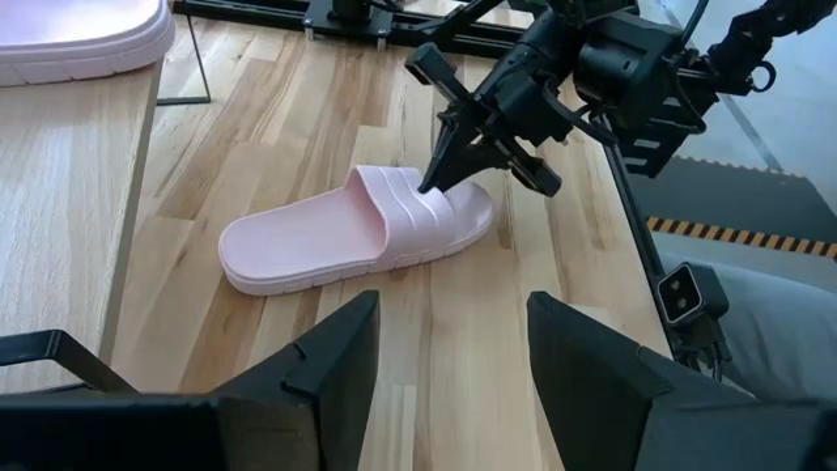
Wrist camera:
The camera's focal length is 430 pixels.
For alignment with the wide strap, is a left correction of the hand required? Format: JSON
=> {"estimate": true}
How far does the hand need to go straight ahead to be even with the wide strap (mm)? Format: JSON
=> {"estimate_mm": 254}
